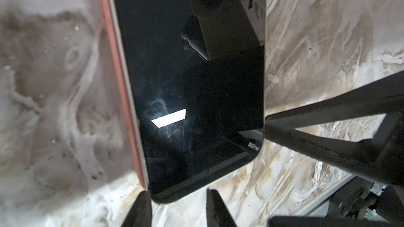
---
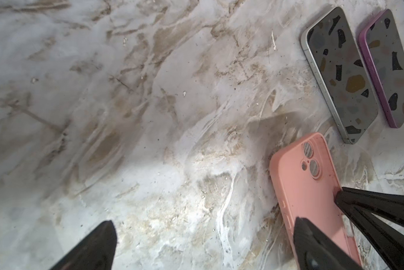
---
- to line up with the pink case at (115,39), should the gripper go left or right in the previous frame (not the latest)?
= left
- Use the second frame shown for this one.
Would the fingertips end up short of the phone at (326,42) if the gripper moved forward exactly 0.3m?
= no
